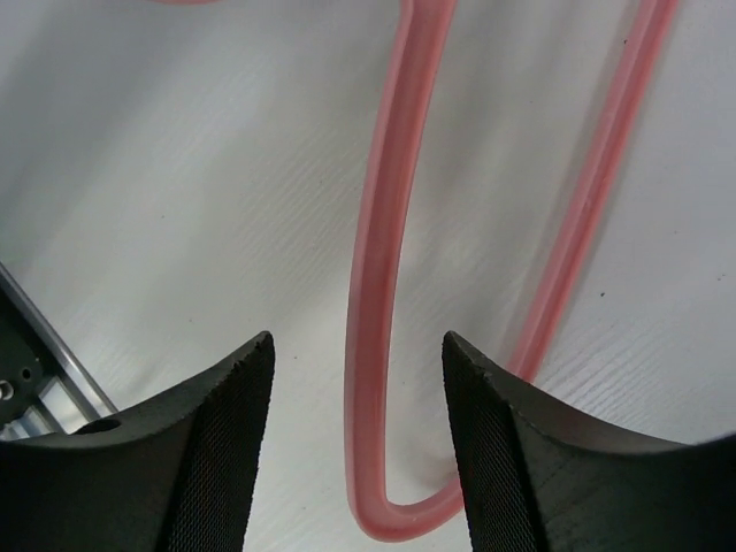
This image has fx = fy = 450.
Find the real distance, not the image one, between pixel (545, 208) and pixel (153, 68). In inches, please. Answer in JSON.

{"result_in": 8.9}

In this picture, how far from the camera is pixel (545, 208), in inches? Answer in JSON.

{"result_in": 8.1}

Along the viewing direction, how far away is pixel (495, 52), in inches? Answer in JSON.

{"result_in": 8.1}

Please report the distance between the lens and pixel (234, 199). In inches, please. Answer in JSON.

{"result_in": 9.7}

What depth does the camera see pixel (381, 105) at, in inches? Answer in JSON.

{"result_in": 8.6}

